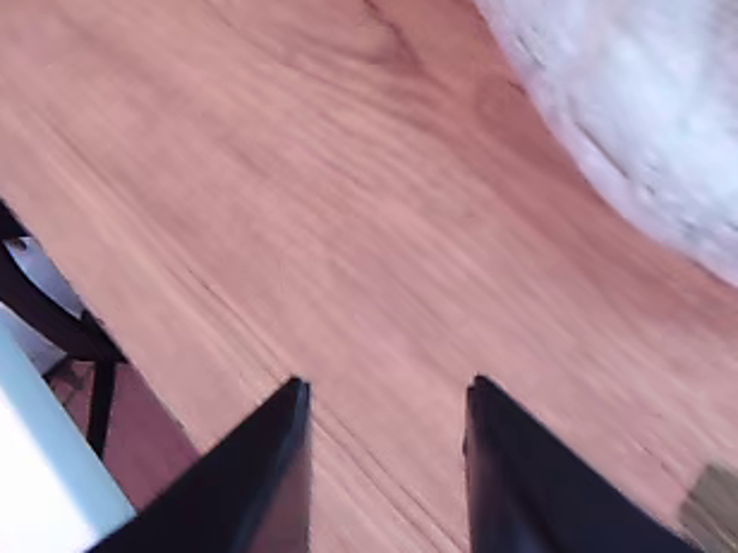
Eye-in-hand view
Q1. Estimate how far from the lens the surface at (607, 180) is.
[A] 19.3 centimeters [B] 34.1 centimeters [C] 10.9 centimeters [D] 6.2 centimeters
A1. A

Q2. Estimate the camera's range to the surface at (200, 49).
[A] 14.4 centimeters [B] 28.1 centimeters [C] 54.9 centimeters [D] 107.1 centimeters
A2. B

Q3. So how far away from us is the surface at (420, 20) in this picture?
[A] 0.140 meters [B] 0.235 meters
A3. B

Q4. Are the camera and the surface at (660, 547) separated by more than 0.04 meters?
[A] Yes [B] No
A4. A

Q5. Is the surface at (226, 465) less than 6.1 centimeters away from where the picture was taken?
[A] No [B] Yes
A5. A

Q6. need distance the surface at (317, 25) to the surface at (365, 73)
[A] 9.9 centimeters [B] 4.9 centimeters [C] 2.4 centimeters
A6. C

